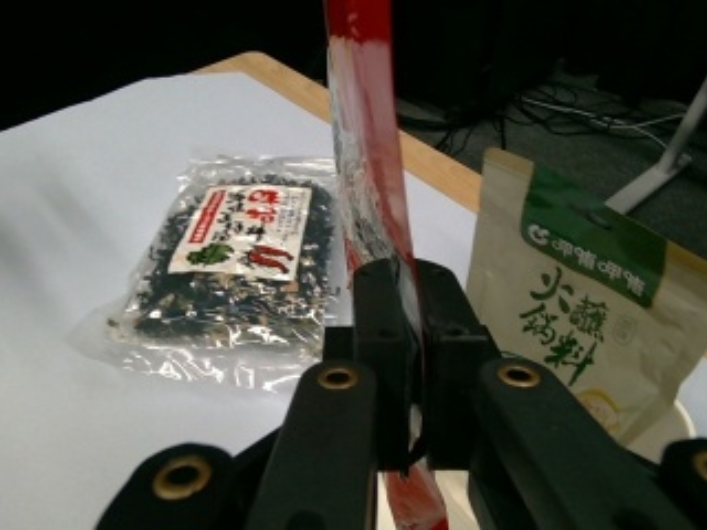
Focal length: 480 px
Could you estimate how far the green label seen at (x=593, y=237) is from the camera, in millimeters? Roughly 221 mm.
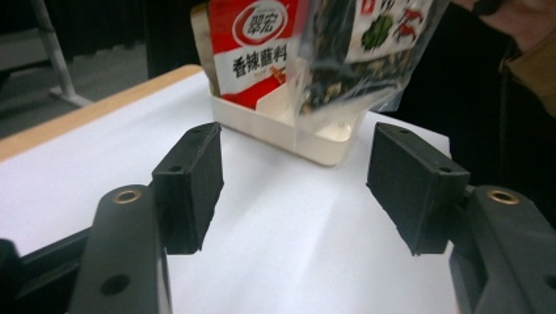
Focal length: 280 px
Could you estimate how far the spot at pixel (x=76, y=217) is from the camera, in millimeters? Roughly 280 mm.
